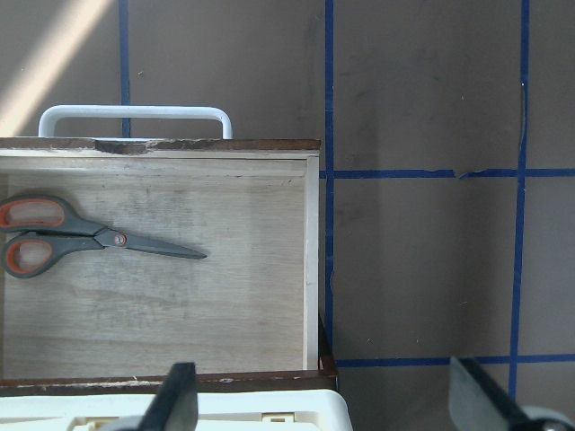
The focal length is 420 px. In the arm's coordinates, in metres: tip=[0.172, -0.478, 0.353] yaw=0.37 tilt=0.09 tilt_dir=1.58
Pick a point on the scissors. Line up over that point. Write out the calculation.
Scissors: at (58, 233)
Spot straight below the gripper: (297, 272)
Offset right in the picture ≈ -0.220 m
Offset up in the picture ≈ 0.044 m
Picture right, in the arm's axes = (cos(yaw), sin(yaw)) = (cos(0.37), sin(0.37)) = (0.932, 0.362)
Picture up, in the arm's axes = (-sin(yaw), cos(yaw)) = (-0.362, 0.932)
Move = offset right * picture right + offset up * picture up = -0.220 * (0.932, 0.362) + 0.044 * (-0.362, 0.932) = (-0.221, -0.039) m
Target = tip + move = (0.172, -0.478) + (-0.221, -0.039) = (-0.049, -0.517) m
Distance to move = sqrt((-0.221)^2 + (-0.039)^2) = 0.224 m
Lined up before moving (within 0.02 m)? 0.224 >= 0.02, so no
